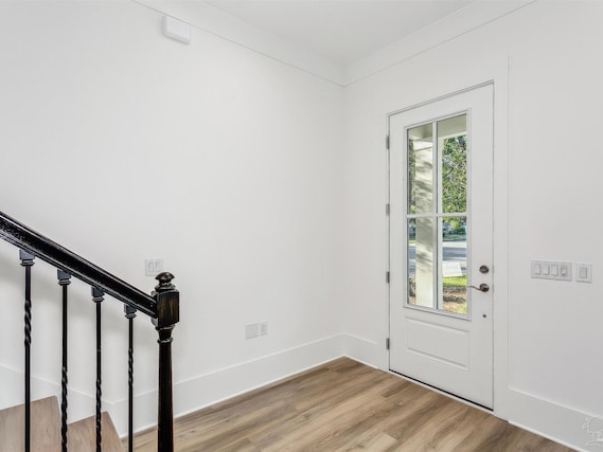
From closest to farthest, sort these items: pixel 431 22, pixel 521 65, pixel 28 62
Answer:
pixel 28 62
pixel 521 65
pixel 431 22

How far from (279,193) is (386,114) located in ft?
3.86

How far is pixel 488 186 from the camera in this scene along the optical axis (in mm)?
2435

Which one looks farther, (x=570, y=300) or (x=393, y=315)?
(x=393, y=315)

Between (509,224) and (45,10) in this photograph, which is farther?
(509,224)

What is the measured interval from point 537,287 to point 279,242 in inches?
73.3

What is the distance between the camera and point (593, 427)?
1.97 m

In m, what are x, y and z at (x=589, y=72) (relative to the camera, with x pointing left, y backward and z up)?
(-1.65, -2.00, 0.88)

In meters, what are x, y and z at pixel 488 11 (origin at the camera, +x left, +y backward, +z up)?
(-1.29, -2.41, 1.48)

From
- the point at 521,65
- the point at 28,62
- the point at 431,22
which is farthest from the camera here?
the point at 431,22

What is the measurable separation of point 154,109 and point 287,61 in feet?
4.19

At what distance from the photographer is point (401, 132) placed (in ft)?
9.77

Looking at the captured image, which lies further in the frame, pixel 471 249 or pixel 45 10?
pixel 471 249

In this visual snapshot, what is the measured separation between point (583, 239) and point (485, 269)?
590mm

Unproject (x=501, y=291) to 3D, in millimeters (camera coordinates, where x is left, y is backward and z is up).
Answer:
(-1352, -2359, -443)

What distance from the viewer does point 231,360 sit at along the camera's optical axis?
2663 mm

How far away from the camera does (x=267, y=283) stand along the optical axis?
114 inches

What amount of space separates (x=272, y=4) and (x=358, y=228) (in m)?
1.95

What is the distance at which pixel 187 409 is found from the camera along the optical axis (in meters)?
2.42

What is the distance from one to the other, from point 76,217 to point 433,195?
246cm

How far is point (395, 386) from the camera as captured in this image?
2.78m

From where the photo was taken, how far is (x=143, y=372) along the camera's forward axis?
2267 millimetres

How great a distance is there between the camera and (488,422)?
2.28m
